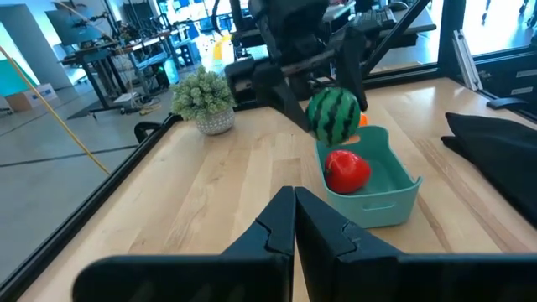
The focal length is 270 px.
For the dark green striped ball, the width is 5.1 cm.
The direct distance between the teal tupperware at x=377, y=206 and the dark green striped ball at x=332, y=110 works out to 11.4 cm.
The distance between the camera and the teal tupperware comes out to 28.7 cm.
